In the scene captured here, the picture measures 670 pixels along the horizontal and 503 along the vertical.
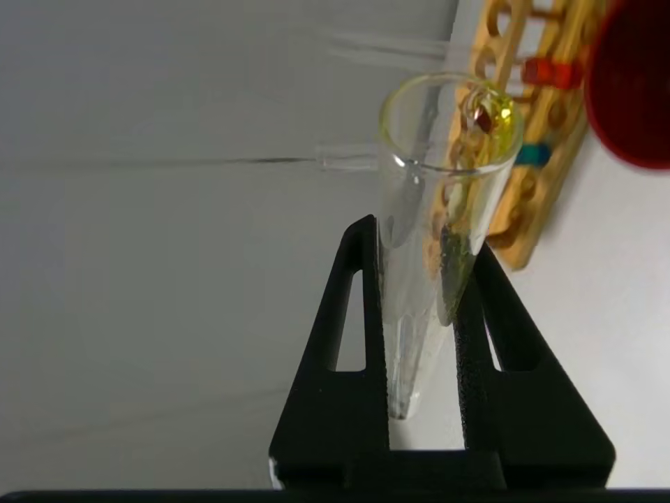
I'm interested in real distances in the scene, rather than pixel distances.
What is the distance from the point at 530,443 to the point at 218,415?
2.499ft

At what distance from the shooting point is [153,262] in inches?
22.07

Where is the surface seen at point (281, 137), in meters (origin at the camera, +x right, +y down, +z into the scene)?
(-0.059, -0.129, 0.515)

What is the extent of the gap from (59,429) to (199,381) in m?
0.199

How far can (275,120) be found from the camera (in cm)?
50.2

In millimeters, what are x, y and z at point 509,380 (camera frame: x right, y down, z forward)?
(31, 23, 77)

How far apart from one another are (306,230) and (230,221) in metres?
0.097

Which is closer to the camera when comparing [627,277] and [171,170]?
[627,277]

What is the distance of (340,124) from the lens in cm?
52.3

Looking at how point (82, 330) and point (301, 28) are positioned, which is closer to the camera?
point (301, 28)

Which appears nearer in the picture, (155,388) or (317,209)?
(317,209)

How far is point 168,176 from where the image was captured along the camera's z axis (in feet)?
1.663

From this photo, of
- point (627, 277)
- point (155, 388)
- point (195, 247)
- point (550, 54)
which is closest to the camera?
point (627, 277)

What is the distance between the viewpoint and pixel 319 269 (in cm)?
64.2

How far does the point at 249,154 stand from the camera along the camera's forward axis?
51.7 centimetres

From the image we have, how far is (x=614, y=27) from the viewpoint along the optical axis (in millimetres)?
183

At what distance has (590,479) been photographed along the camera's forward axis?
0.064 m

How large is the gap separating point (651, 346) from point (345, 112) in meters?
0.379

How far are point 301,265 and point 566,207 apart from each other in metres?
0.377

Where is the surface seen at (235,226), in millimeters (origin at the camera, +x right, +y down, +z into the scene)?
(-121, -31, 566)

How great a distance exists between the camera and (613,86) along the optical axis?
19.4cm

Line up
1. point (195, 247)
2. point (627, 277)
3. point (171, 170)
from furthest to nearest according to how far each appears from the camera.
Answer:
point (195, 247) > point (171, 170) > point (627, 277)

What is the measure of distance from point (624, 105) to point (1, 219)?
21.82 inches
